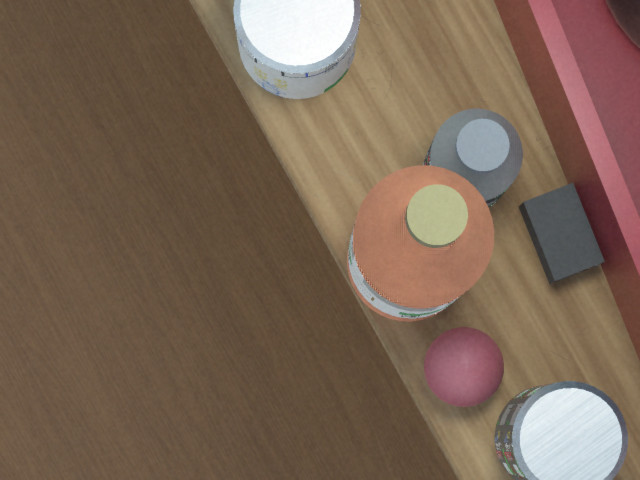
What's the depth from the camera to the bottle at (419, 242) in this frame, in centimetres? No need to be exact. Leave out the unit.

110

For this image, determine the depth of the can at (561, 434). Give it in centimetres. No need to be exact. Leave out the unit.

126

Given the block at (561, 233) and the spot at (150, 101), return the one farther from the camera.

spot at (150, 101)

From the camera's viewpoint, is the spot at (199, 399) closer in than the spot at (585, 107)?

Nope

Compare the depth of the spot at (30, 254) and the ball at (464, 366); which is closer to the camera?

ball at (464, 366)

